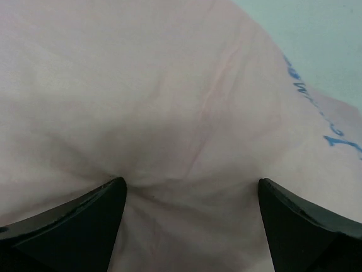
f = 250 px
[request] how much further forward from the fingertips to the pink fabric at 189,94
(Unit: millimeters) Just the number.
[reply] 56
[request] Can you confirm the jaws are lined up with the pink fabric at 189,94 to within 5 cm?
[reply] yes
